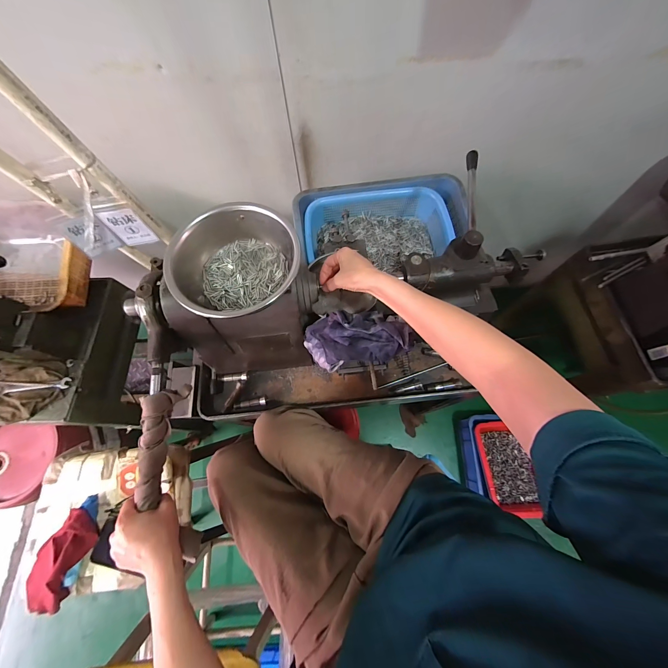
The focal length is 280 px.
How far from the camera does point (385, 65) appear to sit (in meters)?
0.560

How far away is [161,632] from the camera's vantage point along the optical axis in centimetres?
31.1

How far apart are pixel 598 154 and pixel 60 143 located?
125.9 centimetres

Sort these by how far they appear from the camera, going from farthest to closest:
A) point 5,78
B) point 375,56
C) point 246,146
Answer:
point 246,146 > point 375,56 > point 5,78

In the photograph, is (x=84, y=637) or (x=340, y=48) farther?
(x=84, y=637)

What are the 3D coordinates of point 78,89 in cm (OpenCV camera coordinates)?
(-52.3, -50.1, 57.8)

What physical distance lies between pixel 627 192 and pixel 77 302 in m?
1.674

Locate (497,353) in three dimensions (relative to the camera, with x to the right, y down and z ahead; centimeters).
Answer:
(17.3, 2.1, 30.0)

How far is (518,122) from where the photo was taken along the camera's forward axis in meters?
0.694

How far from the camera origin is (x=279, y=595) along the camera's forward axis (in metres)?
0.405

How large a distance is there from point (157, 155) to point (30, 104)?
459 mm

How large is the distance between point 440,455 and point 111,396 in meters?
1.203

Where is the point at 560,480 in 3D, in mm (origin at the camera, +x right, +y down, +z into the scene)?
(172, 111, 215)

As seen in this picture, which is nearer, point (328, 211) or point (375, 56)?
point (375, 56)

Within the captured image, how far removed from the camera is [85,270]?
731 mm

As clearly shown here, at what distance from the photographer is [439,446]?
1.218 meters

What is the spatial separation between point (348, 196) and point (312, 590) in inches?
30.21

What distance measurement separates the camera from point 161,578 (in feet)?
1.123

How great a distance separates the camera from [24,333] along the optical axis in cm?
59.2

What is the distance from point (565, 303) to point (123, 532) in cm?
110.1

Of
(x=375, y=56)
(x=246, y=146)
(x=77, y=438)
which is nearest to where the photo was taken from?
(x=375, y=56)

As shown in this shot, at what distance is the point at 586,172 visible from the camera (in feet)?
2.926

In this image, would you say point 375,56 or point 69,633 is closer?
point 375,56
